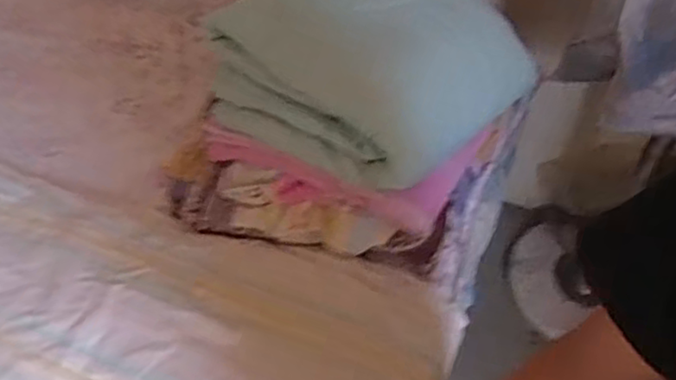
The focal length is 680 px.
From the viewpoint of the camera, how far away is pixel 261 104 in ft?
3.293

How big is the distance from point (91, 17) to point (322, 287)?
759 mm

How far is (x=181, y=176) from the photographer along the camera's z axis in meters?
1.142

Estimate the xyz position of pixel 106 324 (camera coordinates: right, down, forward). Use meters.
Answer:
(-0.324, 0.186, 0.970)

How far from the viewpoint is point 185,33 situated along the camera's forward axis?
1.320 meters

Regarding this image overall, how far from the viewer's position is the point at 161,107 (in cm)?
126.8

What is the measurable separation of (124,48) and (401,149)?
672mm

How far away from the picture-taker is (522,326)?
1.479 metres

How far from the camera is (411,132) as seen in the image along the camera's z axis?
1.007m

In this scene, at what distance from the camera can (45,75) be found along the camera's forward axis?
131.2cm

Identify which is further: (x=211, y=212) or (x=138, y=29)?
(x=138, y=29)

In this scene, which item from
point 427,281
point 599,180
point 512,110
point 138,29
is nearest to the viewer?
point 427,281

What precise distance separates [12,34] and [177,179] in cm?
54.0

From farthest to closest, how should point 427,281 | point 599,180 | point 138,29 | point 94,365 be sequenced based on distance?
point 599,180 → point 138,29 → point 427,281 → point 94,365

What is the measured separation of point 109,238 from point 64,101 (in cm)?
35.4

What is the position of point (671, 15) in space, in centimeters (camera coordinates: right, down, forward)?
(43.3, -22.7, 86.4)

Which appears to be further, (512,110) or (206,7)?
(206,7)

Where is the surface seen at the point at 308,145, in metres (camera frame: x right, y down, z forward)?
(-0.043, -0.066, 0.976)

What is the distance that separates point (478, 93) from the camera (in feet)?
3.406

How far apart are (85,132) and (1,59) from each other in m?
0.269

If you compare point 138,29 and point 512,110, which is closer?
point 512,110

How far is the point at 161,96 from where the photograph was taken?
126.6 centimetres

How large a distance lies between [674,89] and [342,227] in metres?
0.492
